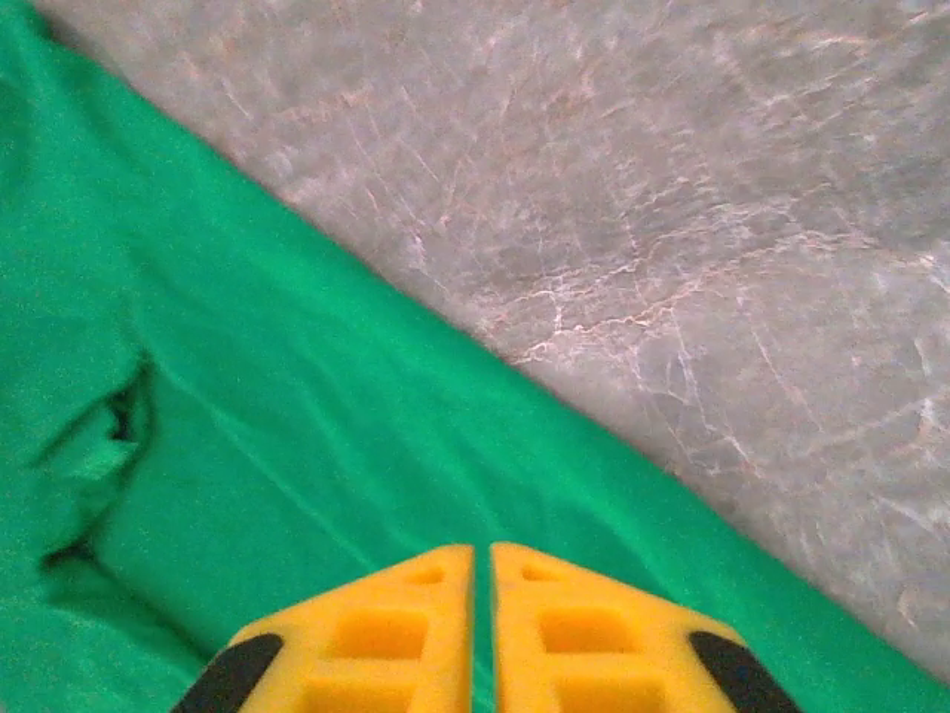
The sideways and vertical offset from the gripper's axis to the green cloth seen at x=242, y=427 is 9.9 cm left and 6.1 cm down.
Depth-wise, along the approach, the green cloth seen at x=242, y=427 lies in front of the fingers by 13.4 cm.
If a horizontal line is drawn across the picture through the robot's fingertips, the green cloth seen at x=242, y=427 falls above it.
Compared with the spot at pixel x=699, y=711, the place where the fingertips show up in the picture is higher.
